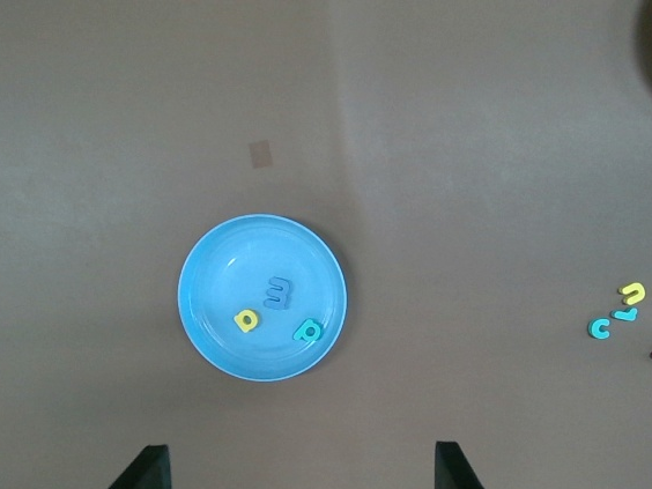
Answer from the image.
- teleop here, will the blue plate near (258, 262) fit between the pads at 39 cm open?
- Yes
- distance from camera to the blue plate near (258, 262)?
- 53.6 cm
